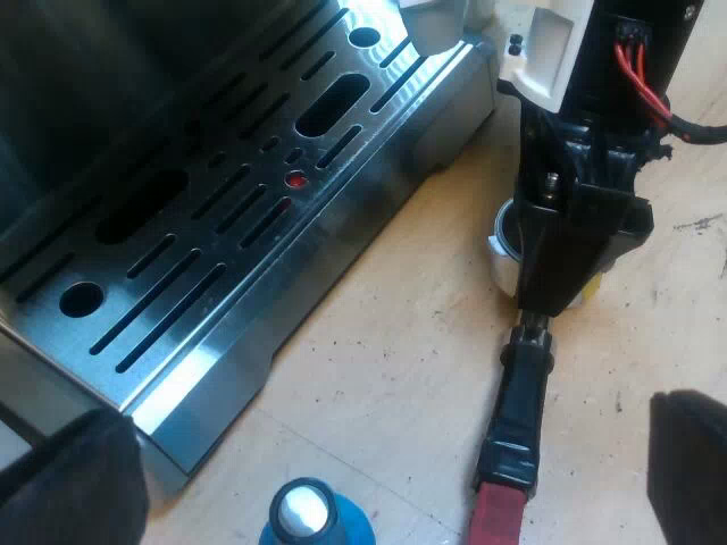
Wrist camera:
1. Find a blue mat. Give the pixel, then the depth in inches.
I don't see the blue mat anywhere in the frame.
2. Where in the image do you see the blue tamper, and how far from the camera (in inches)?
(303, 517), 9.7 in
